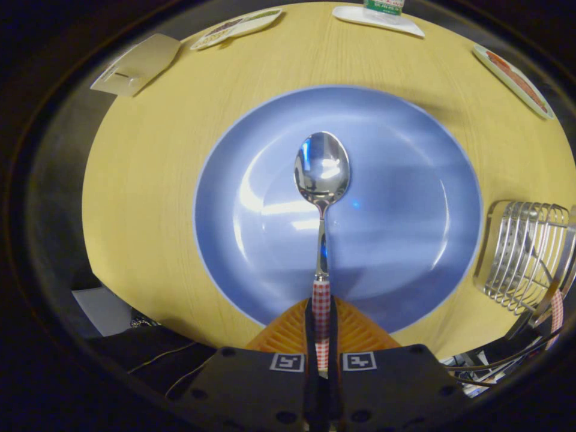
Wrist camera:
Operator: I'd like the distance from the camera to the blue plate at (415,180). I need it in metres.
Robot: Depth: 0.116m.
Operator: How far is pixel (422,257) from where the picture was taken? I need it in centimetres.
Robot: Pixel (422,257) sits about 11.5cm away.
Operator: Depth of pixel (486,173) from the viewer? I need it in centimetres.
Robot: I'd say 10.1cm.
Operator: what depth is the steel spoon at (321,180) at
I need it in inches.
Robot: I'd say 5.1in.
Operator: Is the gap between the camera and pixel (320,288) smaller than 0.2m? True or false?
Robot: true
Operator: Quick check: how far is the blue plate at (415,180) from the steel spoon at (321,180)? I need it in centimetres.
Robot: That's roughly 6.8cm.
